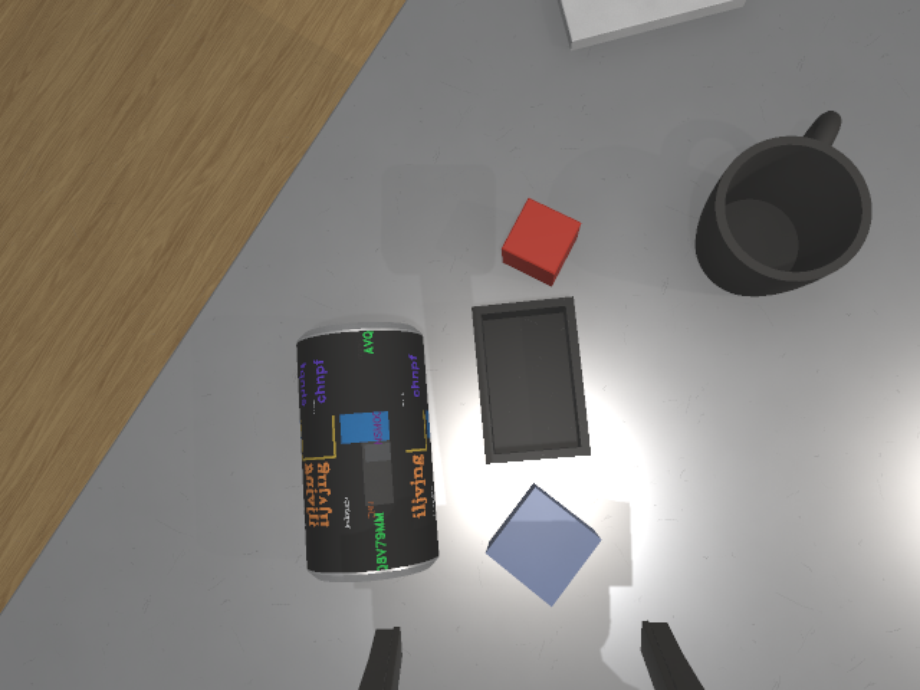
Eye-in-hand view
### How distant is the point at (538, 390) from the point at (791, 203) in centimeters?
17.0

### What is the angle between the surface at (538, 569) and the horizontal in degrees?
0

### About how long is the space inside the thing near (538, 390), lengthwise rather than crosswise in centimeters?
7.4

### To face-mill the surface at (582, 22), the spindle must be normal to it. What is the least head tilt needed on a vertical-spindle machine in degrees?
0

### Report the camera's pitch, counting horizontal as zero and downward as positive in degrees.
81

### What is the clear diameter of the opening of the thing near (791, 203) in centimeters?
6.2

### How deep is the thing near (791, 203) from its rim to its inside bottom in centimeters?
6.1

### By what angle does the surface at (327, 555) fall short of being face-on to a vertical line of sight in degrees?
29

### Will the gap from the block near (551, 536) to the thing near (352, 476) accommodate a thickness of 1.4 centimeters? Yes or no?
yes

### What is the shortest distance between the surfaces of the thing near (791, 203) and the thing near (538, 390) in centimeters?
7.1

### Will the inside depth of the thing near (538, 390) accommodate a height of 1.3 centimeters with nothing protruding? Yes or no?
yes

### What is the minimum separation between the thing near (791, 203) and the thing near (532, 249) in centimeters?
6.1

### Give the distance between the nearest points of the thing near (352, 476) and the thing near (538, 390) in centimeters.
2.7

